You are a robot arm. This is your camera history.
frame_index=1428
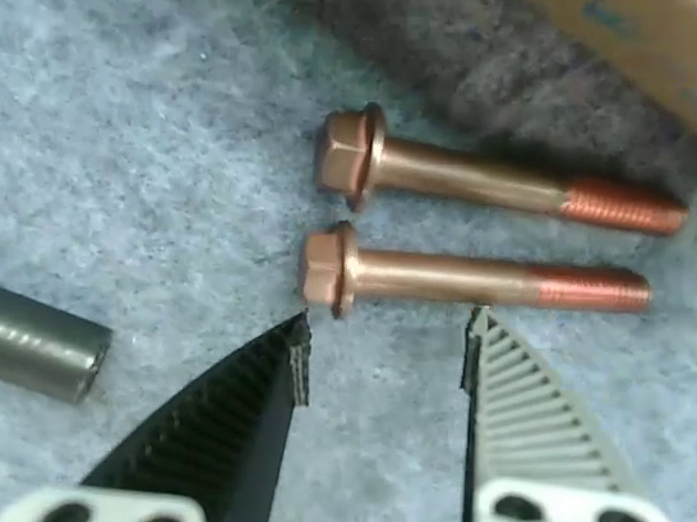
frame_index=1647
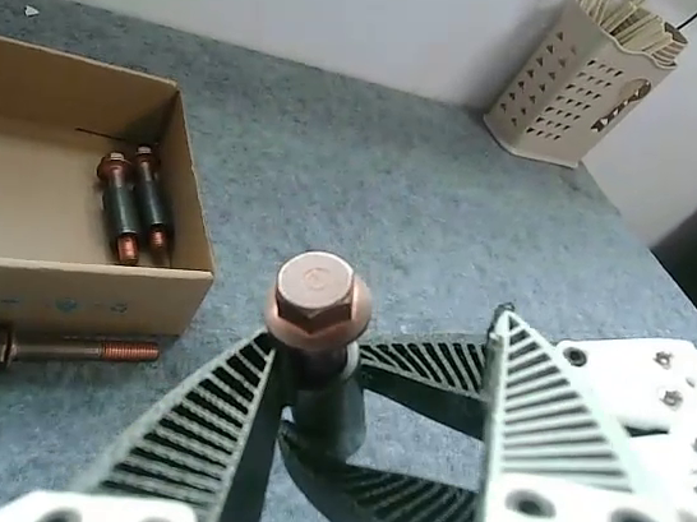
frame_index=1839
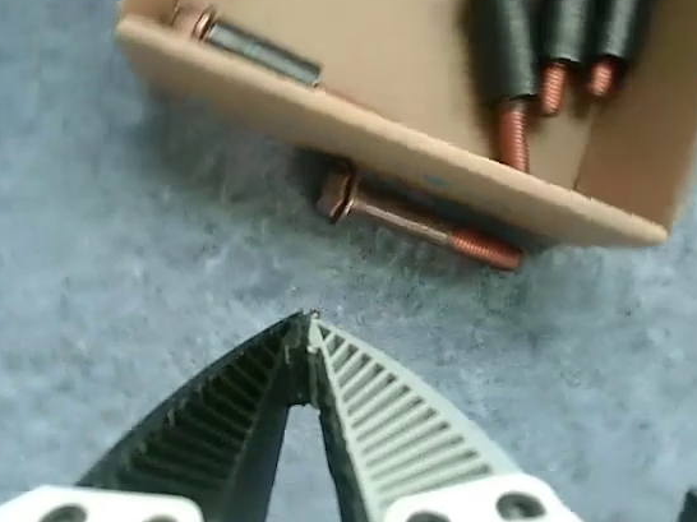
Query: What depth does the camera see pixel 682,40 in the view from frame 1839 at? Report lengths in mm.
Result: 184
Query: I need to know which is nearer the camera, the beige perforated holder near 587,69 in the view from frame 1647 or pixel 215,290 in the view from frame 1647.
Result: pixel 215,290 in the view from frame 1647
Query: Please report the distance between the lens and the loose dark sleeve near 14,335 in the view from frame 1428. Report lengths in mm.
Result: 113
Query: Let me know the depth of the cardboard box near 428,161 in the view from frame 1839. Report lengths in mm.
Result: 152
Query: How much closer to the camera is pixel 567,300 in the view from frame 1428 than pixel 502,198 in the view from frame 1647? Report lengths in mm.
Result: 482
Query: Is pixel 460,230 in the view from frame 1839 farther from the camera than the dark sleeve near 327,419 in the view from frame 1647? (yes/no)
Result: Yes.
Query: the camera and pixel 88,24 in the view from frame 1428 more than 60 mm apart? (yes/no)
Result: Yes.
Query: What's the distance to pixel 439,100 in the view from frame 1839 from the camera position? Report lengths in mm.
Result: 199
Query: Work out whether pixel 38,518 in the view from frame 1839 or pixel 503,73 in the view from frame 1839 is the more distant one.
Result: pixel 503,73 in the view from frame 1839
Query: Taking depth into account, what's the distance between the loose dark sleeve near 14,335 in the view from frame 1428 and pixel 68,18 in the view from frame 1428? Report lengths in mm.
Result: 62
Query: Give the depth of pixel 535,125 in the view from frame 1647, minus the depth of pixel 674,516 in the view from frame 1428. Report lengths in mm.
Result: 589
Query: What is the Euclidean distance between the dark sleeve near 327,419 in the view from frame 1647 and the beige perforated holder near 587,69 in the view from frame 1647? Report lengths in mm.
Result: 686
